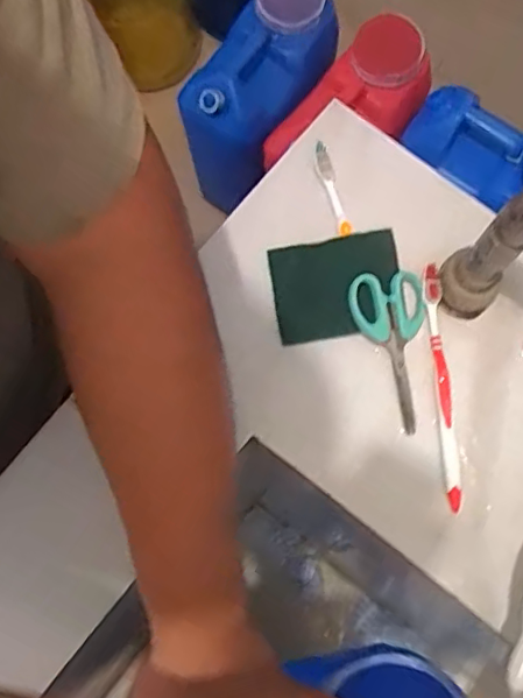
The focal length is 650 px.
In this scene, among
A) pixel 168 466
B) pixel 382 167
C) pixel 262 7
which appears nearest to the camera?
pixel 168 466

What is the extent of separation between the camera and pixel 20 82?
256mm

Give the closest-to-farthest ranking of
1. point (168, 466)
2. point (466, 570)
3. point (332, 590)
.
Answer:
point (168, 466) → point (466, 570) → point (332, 590)

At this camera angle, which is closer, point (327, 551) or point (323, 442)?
point (323, 442)

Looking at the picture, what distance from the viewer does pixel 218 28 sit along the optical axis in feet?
4.528

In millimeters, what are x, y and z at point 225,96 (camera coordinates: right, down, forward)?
(-59, -419, 1089)

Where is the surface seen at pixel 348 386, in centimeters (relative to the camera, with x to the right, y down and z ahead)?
(6.8, 2.9, 50.2)

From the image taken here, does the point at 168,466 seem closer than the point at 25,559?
Yes

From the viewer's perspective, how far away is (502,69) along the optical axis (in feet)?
5.690

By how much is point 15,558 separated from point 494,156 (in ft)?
3.091

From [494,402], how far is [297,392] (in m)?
0.154

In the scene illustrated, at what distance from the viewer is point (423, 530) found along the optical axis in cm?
47.5

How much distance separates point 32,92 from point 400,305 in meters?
0.320

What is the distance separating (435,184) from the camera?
541mm

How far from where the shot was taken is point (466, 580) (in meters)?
0.467

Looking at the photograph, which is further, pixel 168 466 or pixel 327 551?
pixel 327 551

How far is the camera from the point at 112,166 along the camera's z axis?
11.53 inches

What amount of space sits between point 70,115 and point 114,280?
0.077 m

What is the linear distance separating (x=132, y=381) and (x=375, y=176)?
0.324 metres

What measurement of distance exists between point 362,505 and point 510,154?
78.6cm

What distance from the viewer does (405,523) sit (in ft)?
1.563

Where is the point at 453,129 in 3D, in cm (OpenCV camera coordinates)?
(32.1, -36.5, 108.4)

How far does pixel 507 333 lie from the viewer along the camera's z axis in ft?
1.673
